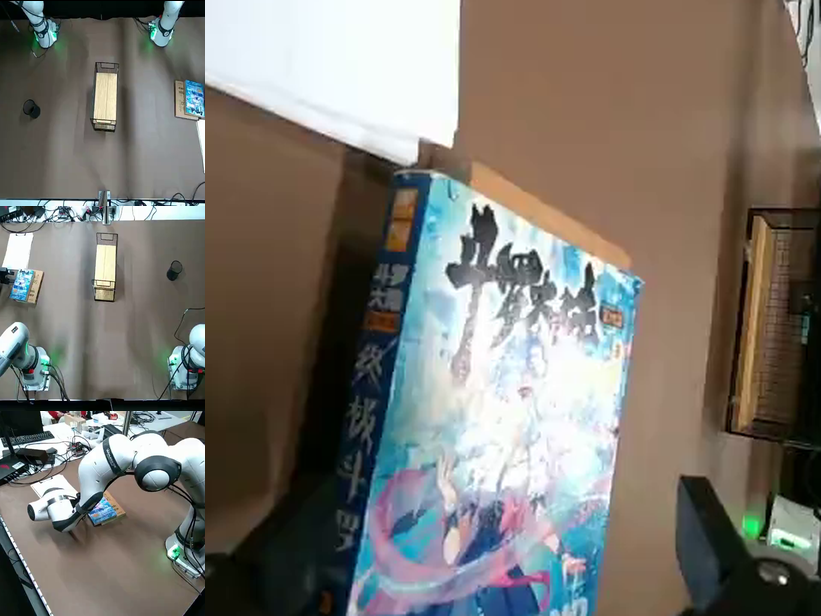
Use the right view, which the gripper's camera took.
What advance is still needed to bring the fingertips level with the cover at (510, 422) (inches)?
1.6

